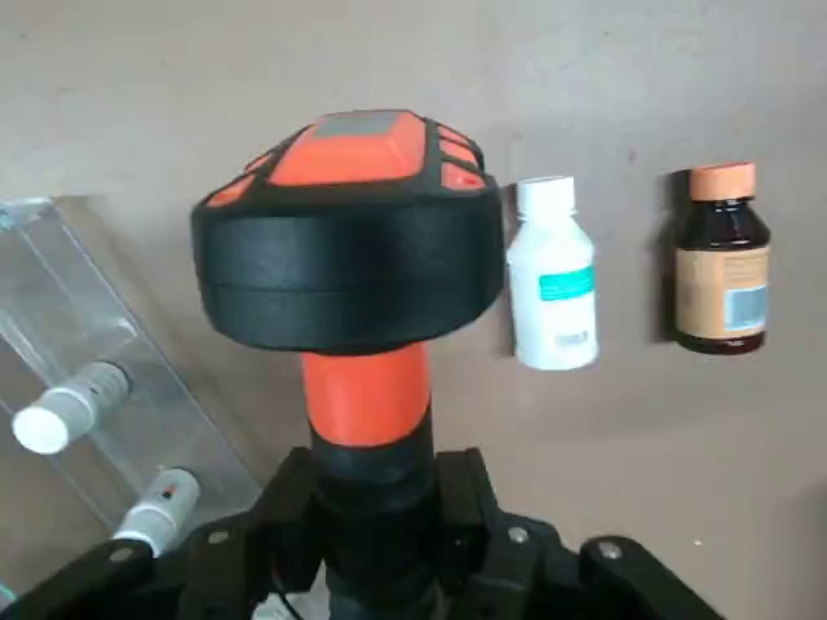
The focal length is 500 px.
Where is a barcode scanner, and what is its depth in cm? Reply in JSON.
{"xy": [348, 270], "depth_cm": 7.5}
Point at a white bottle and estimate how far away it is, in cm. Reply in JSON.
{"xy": [553, 273], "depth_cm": 25.3}
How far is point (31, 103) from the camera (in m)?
0.260
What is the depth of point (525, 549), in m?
0.096
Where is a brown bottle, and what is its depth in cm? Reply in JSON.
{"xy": [721, 257], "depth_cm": 25.5}
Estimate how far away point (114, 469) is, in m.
0.329
